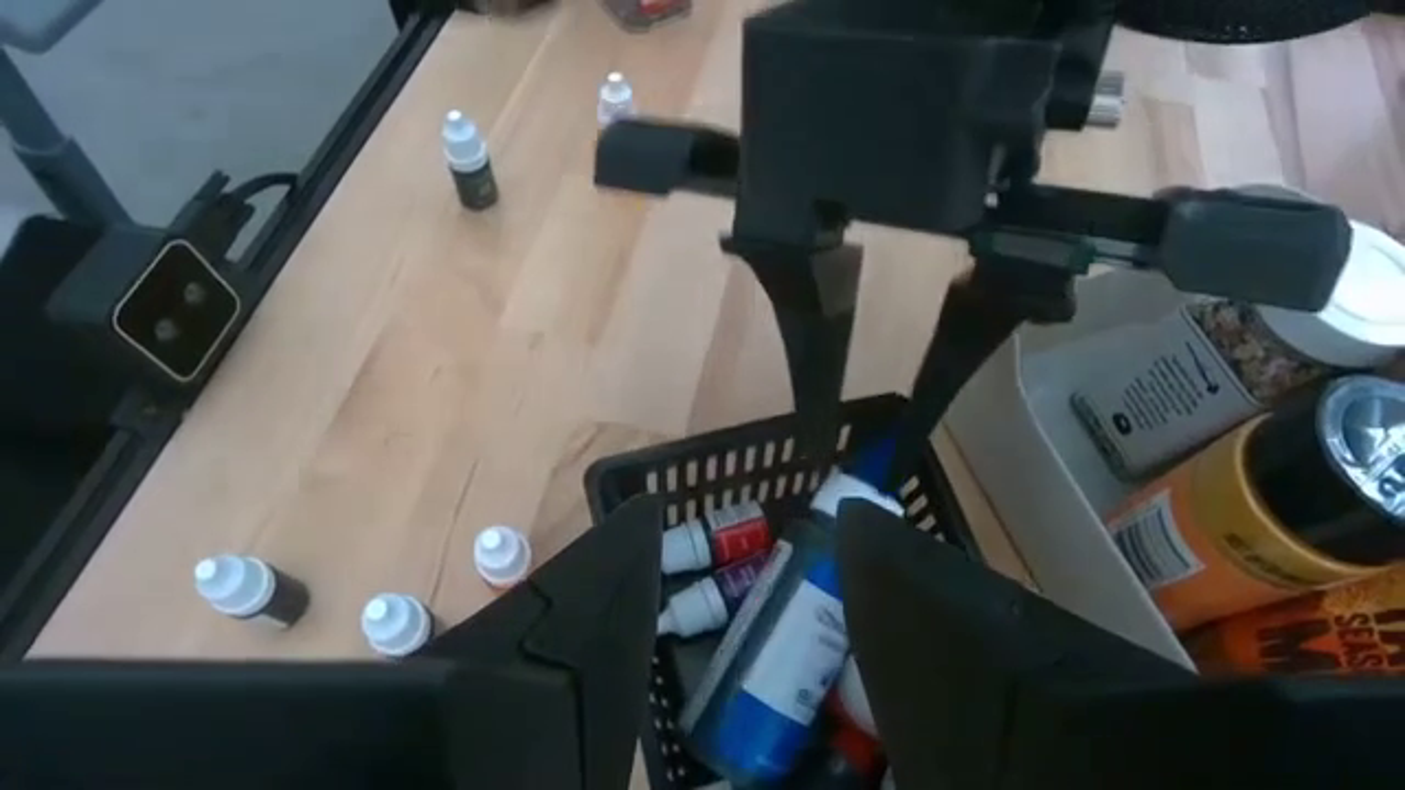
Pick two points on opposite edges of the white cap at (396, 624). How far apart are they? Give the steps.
Physical size ≈ 2.1 cm
Edges: (361, 624), (431, 624)
Size in the image = 431 − 361 = 70 px
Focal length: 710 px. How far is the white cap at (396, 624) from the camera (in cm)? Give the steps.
Distance from the camera = focal length × physical size / size in the image = 710 × 2.1 / 70 = 21.3 cm
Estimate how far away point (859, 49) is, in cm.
12.3
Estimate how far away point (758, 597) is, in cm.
21.9
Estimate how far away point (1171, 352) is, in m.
0.245
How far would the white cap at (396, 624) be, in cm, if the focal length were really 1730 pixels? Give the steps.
Distance from the camera = focal length × physical size / size in the image = 1730 × 2.1 / 70 = 51.9 cm
